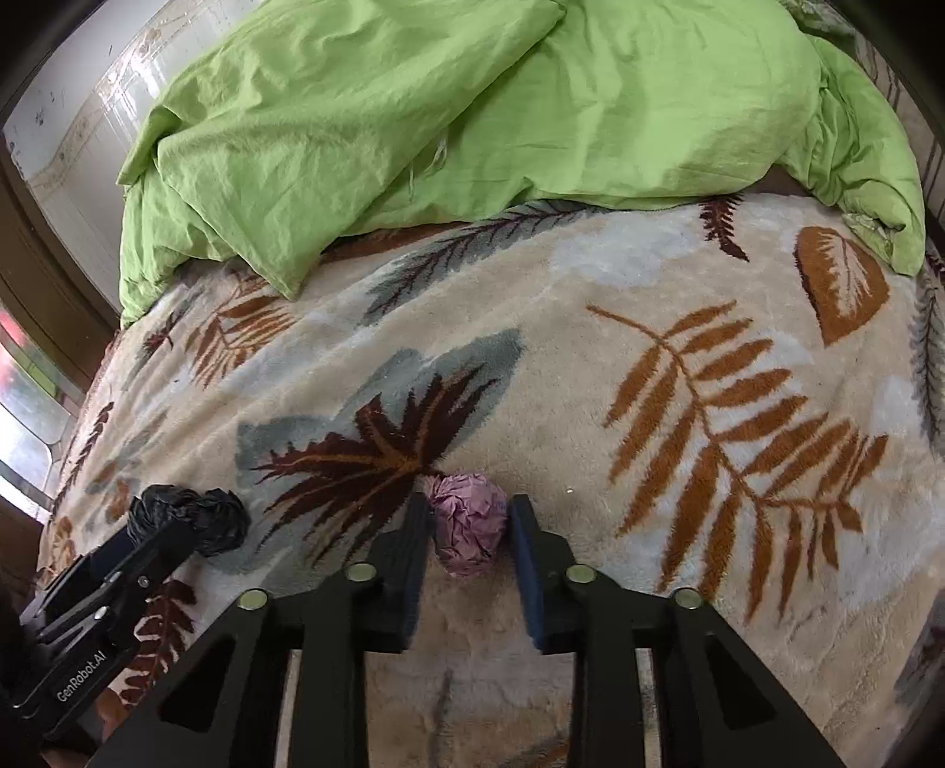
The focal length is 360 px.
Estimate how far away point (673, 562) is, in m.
0.099
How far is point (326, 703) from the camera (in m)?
0.042
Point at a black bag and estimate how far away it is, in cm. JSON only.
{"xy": [195, 517], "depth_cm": 13.2}
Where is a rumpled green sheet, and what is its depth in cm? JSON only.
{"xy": [473, 107], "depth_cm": 20.1}
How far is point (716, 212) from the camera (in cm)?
19.6
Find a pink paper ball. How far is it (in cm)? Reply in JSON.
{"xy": [467, 523], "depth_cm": 10.9}
